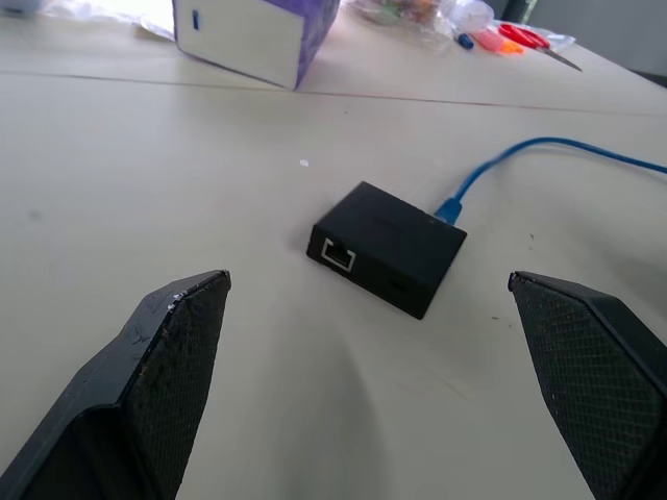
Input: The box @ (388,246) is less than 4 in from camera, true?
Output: Nope
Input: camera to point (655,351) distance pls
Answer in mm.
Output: 62 mm
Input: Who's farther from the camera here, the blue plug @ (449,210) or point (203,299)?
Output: The blue plug @ (449,210)
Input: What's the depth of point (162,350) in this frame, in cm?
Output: 6.6 cm
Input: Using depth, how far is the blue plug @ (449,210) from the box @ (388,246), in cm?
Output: 6.5 cm
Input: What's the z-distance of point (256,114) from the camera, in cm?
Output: 27.0 cm
